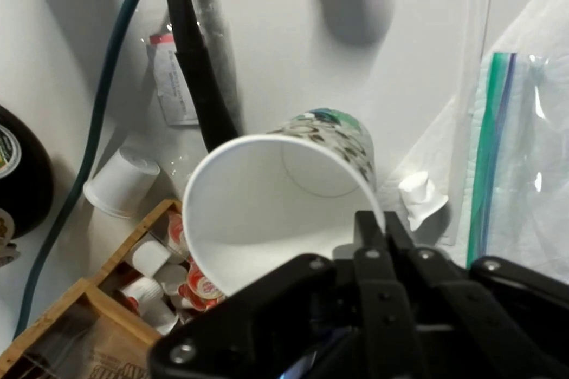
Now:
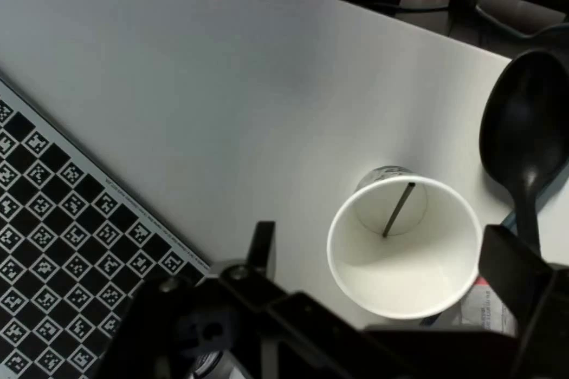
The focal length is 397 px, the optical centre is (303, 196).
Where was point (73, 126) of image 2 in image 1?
out of view
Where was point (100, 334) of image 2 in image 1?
out of view
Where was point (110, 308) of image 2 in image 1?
out of view
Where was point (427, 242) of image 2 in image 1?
out of view
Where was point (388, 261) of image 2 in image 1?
out of view
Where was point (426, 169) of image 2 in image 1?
out of view
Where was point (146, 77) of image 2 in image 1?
out of view
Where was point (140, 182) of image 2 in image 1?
out of view
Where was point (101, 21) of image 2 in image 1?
out of view
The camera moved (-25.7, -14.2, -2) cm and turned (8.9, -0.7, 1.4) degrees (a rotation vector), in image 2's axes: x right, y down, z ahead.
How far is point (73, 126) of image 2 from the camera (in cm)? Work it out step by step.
In image 1: out of view, so can't triangulate
Depth ≈ 35.9 cm
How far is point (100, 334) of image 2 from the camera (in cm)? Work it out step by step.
In image 1: out of view, so can't triangulate
Depth ≈ 36.6 cm
